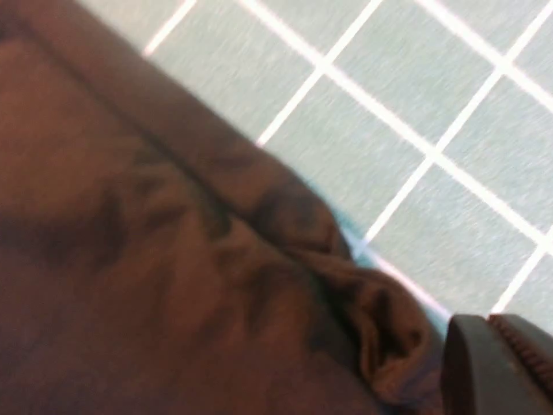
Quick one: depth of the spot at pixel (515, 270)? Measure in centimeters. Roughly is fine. The camera is 17 cm from the spot at pixel (515, 270).
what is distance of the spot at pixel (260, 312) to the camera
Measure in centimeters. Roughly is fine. That's 15 cm.
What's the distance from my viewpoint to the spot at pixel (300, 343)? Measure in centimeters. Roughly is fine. The spot at pixel (300, 343) sits about 15 cm away.
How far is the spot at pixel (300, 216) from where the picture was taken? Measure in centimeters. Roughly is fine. I'd say 16 cm.
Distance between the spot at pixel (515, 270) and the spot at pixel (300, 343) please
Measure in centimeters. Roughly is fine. It's about 7 cm.
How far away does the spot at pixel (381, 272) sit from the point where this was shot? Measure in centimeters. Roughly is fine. That's 15 cm.
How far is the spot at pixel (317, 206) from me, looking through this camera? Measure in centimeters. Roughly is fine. Looks like 16 cm.
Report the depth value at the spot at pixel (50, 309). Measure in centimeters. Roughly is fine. Around 16 cm.
